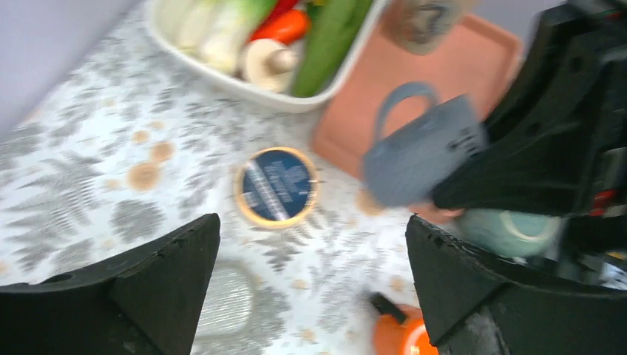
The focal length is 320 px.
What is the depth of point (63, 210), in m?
0.402
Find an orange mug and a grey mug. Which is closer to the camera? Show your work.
Orange mug: pixel (399, 336), depth ≈ 34.2 cm
Grey mug: pixel (412, 158), depth ≈ 21.6 cm
Depths: 21.6 < 34.2
Closer to the camera: grey mug
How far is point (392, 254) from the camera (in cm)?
43.9
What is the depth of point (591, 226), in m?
0.424
